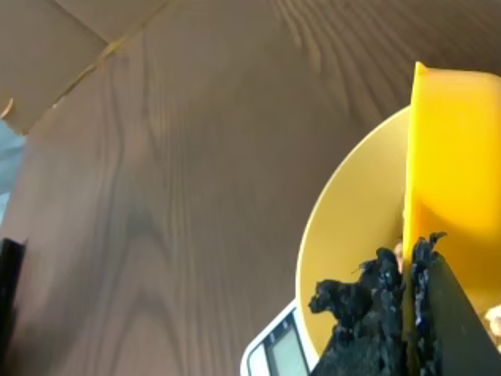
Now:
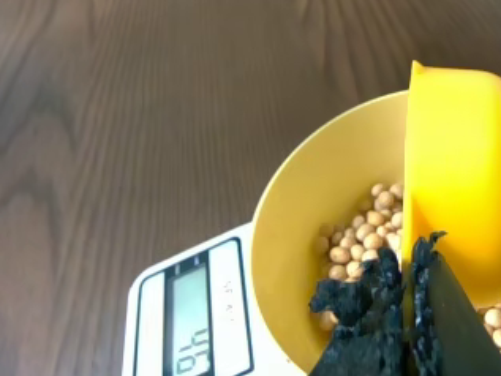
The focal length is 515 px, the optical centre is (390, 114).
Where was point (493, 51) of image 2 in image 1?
[494, 35]
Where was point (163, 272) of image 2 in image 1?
[262, 343]
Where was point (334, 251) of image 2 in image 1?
hidden
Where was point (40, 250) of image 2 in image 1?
[166, 356]
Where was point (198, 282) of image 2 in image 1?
[291, 343]
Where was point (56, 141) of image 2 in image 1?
[153, 257]
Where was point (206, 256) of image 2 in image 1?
[291, 318]
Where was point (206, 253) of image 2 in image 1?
[290, 315]
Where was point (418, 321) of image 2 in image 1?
on the gripper
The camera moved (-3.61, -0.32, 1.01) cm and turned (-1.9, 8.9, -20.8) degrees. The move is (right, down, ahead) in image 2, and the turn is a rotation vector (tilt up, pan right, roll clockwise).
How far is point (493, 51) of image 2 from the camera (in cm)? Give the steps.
Same point in image 1: (494, 35)
Lens distortion: small
With the camera's turn undone = (494, 35) rotated by (1.9, -8.9, 20.8) degrees = (438, 47)
Parallax in x = 438 − 493 = -55 px
Pixels from centre = 438 − 390 = 48 px
Depth = (focal length × move right − pixels from centre × move ahead) ÷ parallax = (515 × (-3.61) − 48 × 1.01) ÷ (-55) = (-1859.15 − 48.48) ÷ (-55) = -1907.63 ÷ (-55) = 34.7 cm
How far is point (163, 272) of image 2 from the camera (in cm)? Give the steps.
Same point in image 1: (262, 343)
Lens distortion: small
With the camera's turn undone = (262, 343) rotated by (1.9, -8.9, 20.8) degrees = (101, 259)
Parallax in x = 101 − 163 = -62 px
Pixels from centre = 101 − 390 = -289 px
Depth = (focal length × move right − pixels from centre × move ahead) ÷ parallax = (515 × (-3.61) − (-289) × 1.01) ÷ (-62) = (-1859.15 − (-291.89)) ÷ (-62) = -1567.26 ÷ (-62) = 25.3 cm
